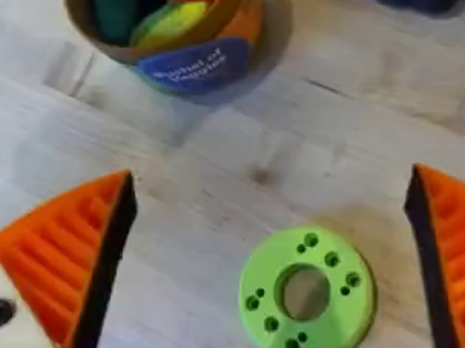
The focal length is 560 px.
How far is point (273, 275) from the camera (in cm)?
37.4
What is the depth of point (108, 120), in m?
0.484
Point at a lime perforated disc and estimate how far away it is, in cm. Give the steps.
Position in the image: (306, 295)
Edge pixels: (238, 295), (373, 295)
Apparent size = 373 - 238 = 135 px
Actual size ≈ 8.9 cm
Depth = focal length · actual size / apparent size = 560 · 8.9 / 135 = 36.9 cm
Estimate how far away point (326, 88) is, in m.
0.433
